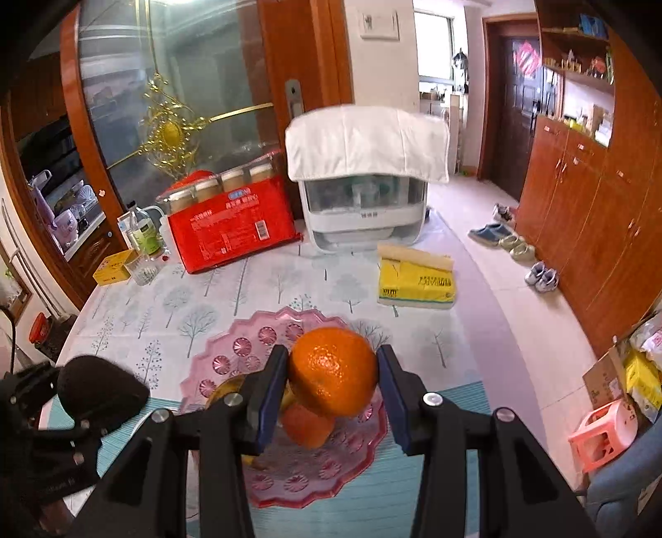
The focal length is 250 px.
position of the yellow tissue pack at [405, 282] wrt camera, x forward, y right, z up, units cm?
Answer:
40.8, 12.3, 0.3
